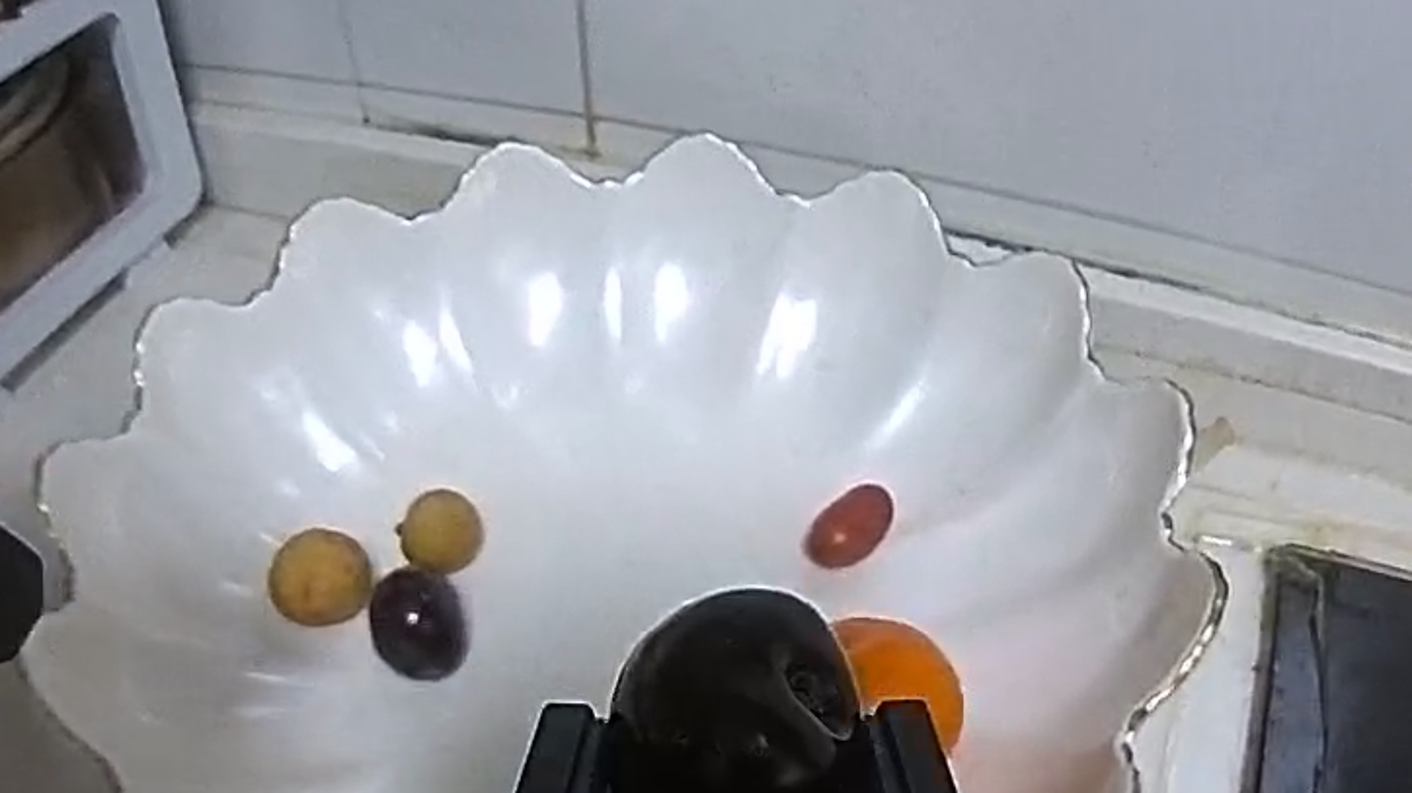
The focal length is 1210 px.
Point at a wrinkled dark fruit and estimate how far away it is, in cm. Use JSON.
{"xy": [730, 721], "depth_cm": 10.6}
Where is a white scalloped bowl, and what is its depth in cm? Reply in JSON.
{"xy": [654, 369], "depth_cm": 37.5}
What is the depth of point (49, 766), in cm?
28.3
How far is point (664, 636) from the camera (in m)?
0.118
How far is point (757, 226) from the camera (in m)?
0.375
